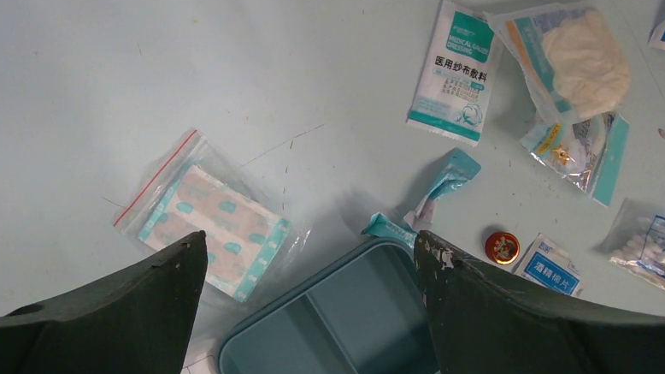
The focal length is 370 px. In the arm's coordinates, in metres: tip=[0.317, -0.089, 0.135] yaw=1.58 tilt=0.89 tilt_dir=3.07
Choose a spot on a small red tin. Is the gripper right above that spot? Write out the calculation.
Small red tin: pixel (502, 244)
Where the gripper would land: (294, 221)
Gap right in the picture ≈ 0.163 m
Gap up in the picture ≈ -0.019 m
Picture right, in the arm's axes = (cos(yaw), sin(yaw)) = (cos(1.58), sin(1.58)) = (-0.009, 1.000)
Picture up, in the arm's axes = (-sin(yaw), cos(yaw)) = (-1.000, -0.009)
Move = gap right · picture right + gap up · picture up = 0.163 · (-0.009, 1.000) + (-0.019) · (-1.000, -0.009) = (0.018, 0.163) m
Goal = tip + move = (0.317, -0.089) + (0.018, 0.163) = (0.335, 0.074) m
Distance to move = √(0.018² + 0.163²) = 0.164 m
Lined up (within 0.02 m)? 0.164 ≥ 0.02, so no
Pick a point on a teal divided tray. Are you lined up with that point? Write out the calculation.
Teal divided tray: pixel (350, 329)
Where the gripper would land: (294, 221)
Gap right in the picture ≈ 0.042 m
Gap up in the picture ≈ -0.083 m
Picture right, in the arm's axes = (cos(yaw), sin(yaw)) = (cos(1.58), sin(1.58)) = (-0.009, 1.000)
Picture up, in the arm's axes = (-sin(yaw), cos(yaw)) = (-1.000, -0.009)
Move = gap right · picture right + gap up · picture up = 0.042 · (-0.009, 1.000) + (-0.083) · (-1.000, -0.009) = (0.083, 0.043) m
Goal = tip + move = (0.317, -0.089) + (0.083, 0.043) = (0.400, -0.046) m
Distance to move = √(0.083² + 0.043²) = 0.093 m
Lined up (within 0.02 m)? 0.093 ≥ 0.02, so no
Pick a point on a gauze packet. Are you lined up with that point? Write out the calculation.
Gauze packet: pixel (454, 73)
Where the gripper would land: (294, 221)
Gap right in the picture ≈ 0.125 m
Gap up in the picture ≈ 0.115 m
Picture right, in the arm's axes = (cos(yaw), sin(yaw)) = (cos(1.58), sin(1.58)) = (-0.009, 1.000)
Picture up, in the arm's axes = (-sin(yaw), cos(yaw)) = (-1.000, -0.009)
Move = gap right · picture right + gap up · picture up = 0.125 · (-0.009, 1.000) + 0.115 · (-1.000, -0.009) = (-0.116, 0.124) m
Goal = tip + move = (0.317, -0.089) + (-0.116, 0.124) = (0.201, 0.035) m
Distance to move = √((-0.116)² + 0.124²) = 0.170 m
Lined up (within 0.02 m)? 0.170 ≥ 0.02, so no
